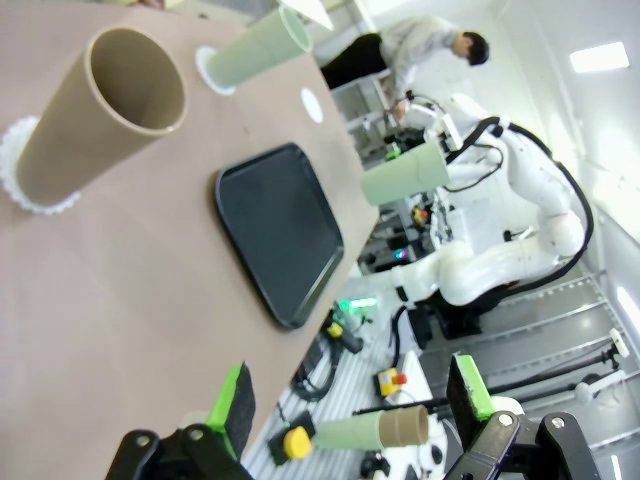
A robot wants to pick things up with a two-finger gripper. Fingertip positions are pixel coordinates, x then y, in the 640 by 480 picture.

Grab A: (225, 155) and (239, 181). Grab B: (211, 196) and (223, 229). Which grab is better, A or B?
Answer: A

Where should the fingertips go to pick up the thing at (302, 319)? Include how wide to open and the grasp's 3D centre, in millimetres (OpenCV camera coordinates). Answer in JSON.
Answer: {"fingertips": [[225, 158], [239, 179]], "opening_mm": 39, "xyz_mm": [-127, -115, 526]}

